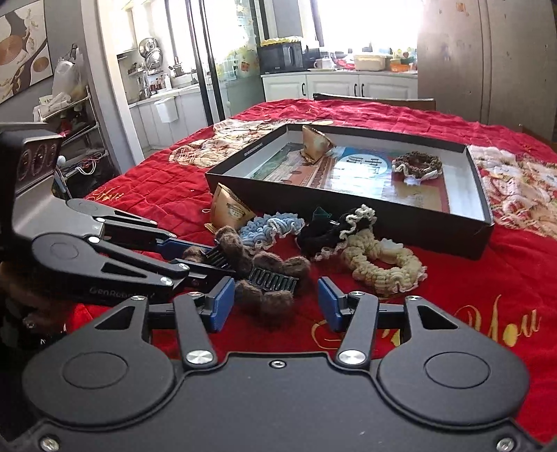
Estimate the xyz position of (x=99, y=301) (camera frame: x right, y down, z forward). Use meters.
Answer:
(-0.093, 0.044, 0.108)

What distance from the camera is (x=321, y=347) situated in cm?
15.5

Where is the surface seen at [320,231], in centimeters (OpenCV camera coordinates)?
(3.8, 1.1, 22.7)

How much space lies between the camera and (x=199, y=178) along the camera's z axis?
40.3 centimetres

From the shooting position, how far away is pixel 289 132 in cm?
45.7

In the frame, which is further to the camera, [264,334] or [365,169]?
[365,169]

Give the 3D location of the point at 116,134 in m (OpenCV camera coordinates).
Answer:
(-0.963, -0.504, 1.280)

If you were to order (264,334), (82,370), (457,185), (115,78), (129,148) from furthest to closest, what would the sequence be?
(129,148) → (115,78) → (457,185) → (264,334) → (82,370)

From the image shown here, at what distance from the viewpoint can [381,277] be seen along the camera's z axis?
0.177 metres

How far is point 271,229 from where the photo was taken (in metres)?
0.219

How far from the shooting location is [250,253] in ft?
0.663

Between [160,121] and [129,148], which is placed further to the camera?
[160,121]

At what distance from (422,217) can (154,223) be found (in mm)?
231

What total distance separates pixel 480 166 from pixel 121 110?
165.6cm

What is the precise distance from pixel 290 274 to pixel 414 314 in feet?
0.381

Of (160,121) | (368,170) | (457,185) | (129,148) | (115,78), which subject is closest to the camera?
(457,185)

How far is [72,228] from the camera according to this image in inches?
5.39

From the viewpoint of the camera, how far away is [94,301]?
0.106 m

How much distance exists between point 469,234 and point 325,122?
18.32 inches

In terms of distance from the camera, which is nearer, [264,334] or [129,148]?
[264,334]

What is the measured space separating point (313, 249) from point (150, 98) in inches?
141.40

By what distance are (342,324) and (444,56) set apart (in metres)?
1.555

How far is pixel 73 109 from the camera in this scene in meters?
1.203
